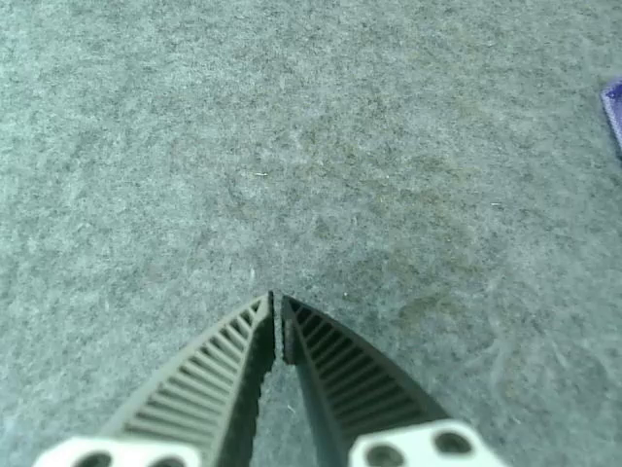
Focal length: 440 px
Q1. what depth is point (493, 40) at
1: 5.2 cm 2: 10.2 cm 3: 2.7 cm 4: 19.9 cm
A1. 4: 19.9 cm

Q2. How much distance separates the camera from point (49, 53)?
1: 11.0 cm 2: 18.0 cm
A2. 2: 18.0 cm

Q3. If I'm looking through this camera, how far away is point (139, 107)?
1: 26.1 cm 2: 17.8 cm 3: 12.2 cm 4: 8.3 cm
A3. 2: 17.8 cm

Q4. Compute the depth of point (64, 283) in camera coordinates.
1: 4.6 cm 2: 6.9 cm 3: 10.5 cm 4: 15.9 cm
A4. 4: 15.9 cm

